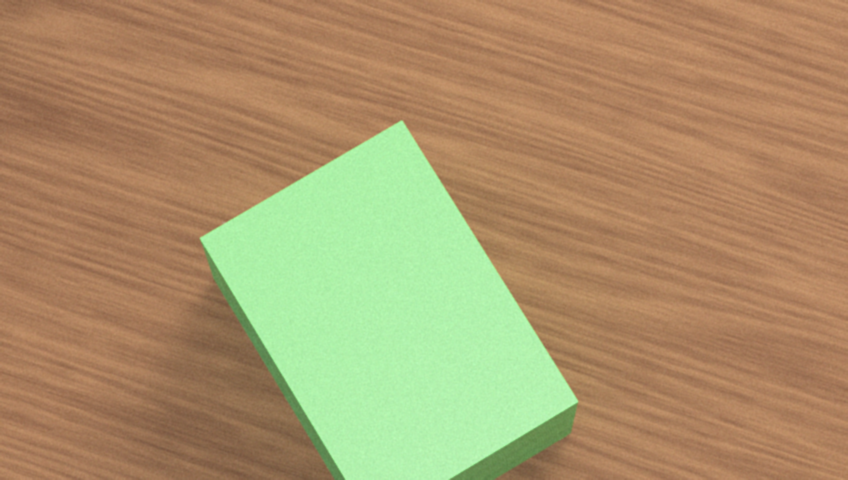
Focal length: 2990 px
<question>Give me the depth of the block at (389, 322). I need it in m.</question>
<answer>0.65m.</answer>
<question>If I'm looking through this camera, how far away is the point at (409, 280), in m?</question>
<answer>0.65m.</answer>
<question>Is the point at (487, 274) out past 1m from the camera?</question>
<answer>No.</answer>
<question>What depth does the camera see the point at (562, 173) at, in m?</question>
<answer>0.69m.</answer>
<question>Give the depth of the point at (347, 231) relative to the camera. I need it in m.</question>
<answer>0.65m.</answer>
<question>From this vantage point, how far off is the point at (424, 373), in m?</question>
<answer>0.64m.</answer>
